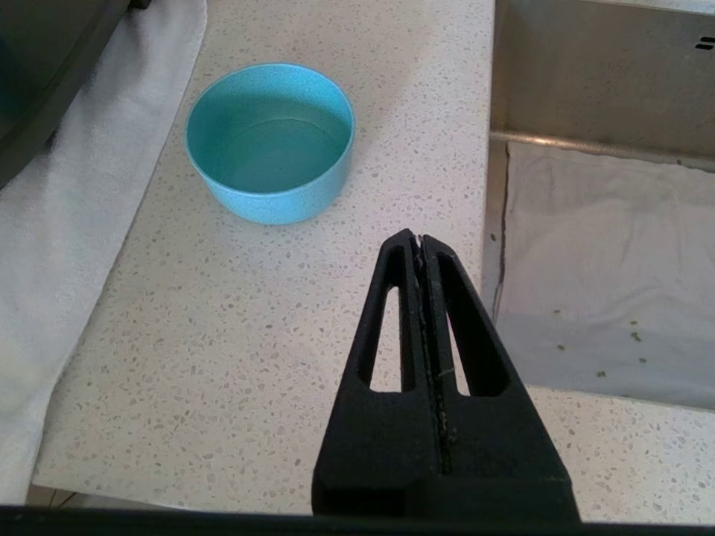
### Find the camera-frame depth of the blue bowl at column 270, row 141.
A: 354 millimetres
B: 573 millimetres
A

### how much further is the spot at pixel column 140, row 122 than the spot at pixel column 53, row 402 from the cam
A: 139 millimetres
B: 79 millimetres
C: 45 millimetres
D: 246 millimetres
B

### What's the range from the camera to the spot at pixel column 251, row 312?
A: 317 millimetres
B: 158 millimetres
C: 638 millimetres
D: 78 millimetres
A

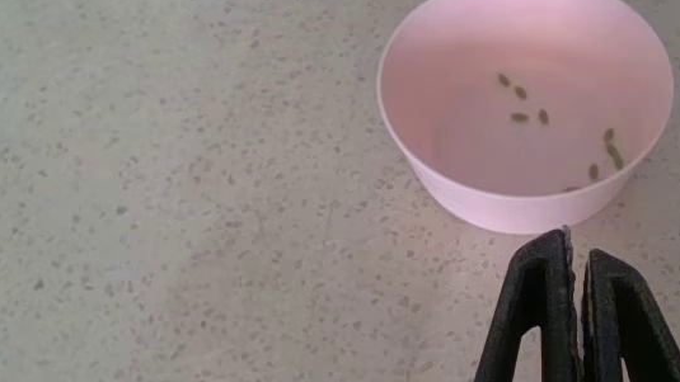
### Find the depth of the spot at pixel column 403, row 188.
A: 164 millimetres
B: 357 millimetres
B

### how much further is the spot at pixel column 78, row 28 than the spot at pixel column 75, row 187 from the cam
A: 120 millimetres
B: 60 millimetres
B

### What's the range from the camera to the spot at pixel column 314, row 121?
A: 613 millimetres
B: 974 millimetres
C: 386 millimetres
C

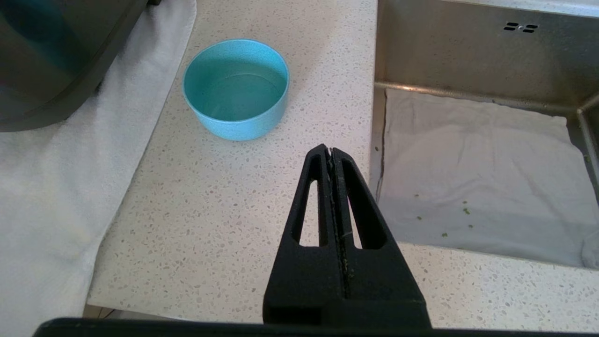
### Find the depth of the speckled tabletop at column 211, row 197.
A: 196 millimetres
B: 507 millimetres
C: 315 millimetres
C

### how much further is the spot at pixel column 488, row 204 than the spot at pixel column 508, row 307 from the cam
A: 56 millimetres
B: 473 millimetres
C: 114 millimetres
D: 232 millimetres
D

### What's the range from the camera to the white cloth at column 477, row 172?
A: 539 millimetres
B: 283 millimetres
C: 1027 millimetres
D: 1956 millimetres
A

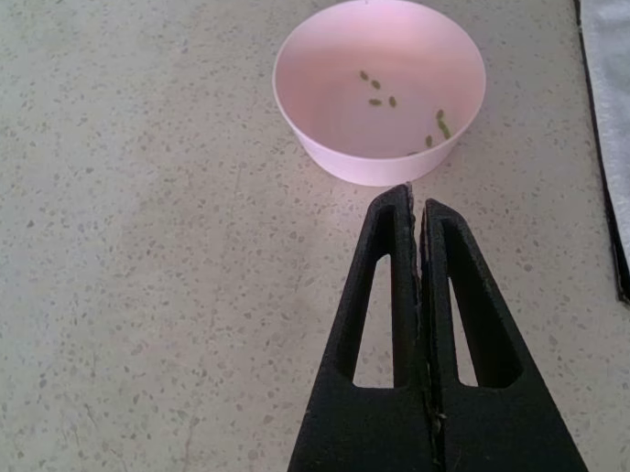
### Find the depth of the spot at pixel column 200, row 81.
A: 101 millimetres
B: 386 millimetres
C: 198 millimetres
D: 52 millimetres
B

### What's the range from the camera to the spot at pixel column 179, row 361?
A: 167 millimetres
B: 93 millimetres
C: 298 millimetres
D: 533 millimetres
C

